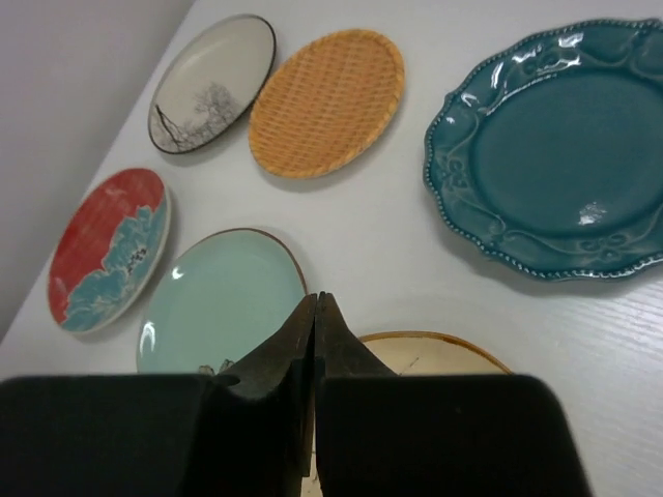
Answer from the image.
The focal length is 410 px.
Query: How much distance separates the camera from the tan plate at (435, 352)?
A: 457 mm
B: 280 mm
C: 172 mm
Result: B
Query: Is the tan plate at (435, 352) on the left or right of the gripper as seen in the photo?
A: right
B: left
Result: A
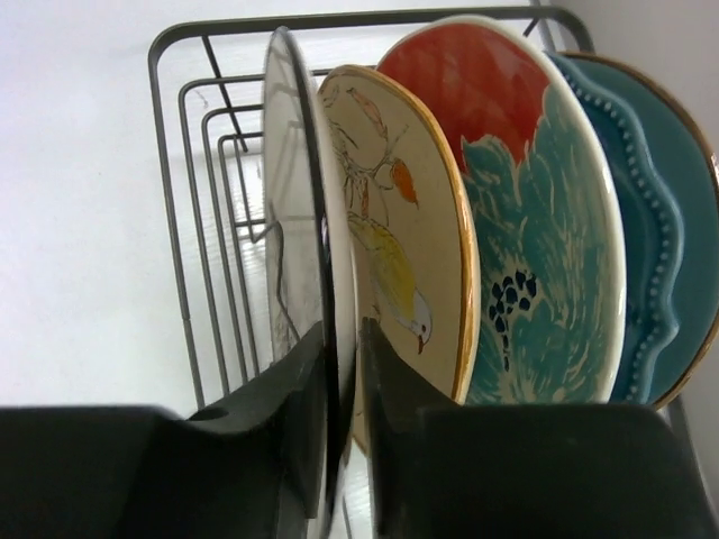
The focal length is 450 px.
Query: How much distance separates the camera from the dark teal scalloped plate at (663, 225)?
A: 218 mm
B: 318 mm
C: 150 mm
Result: C
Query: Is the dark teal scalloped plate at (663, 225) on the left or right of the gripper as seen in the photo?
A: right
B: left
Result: A
